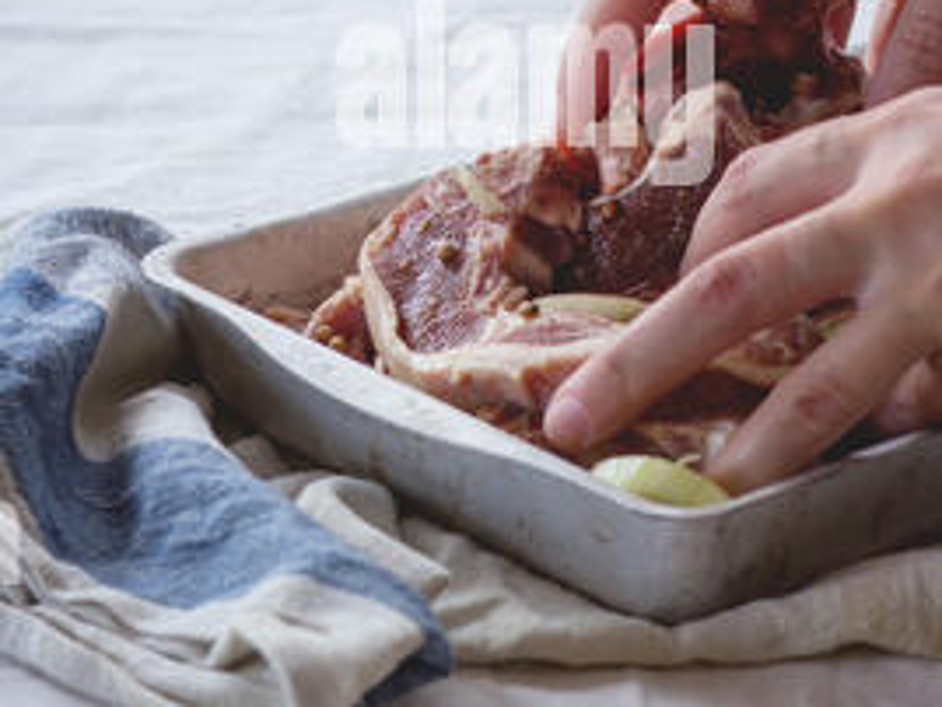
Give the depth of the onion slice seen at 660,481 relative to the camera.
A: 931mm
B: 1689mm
A
